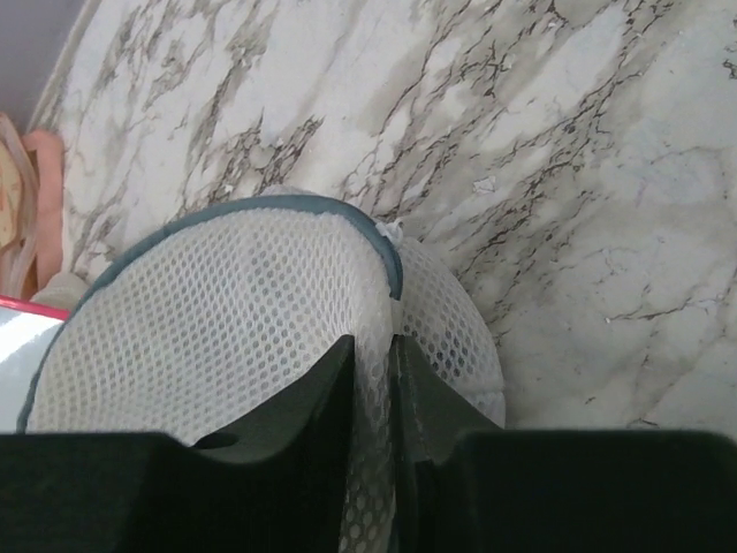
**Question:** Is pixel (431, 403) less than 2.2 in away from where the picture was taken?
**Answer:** no

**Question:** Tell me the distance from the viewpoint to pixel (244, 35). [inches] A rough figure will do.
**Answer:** 14

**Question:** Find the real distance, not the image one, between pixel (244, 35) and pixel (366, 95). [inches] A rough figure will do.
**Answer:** 5

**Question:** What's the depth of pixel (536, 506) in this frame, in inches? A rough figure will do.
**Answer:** 1

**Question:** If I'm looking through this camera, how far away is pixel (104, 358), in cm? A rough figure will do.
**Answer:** 19

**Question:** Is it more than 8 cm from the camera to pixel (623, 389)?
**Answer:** yes

